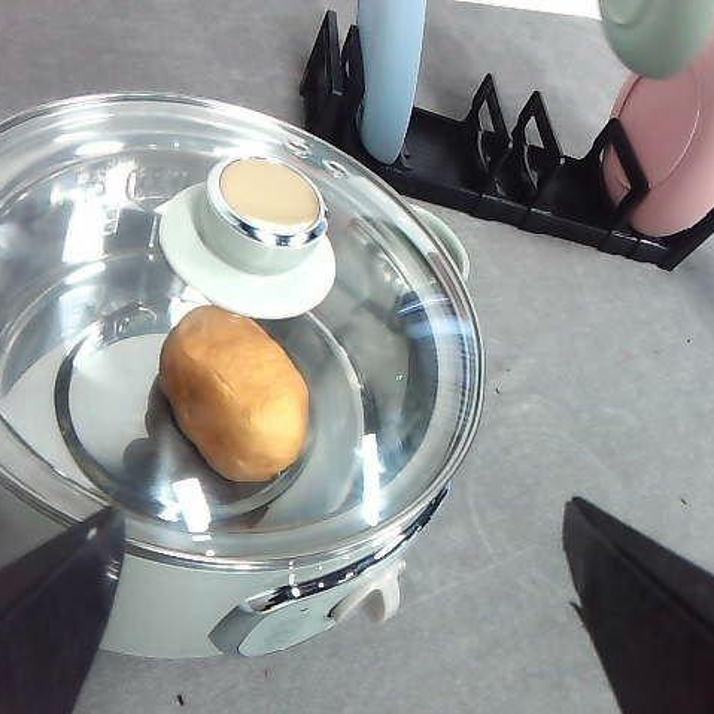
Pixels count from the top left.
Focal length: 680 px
The width of the potato is 3 inches.
Along the camera's viewing axis, the potato is 12 inches out.
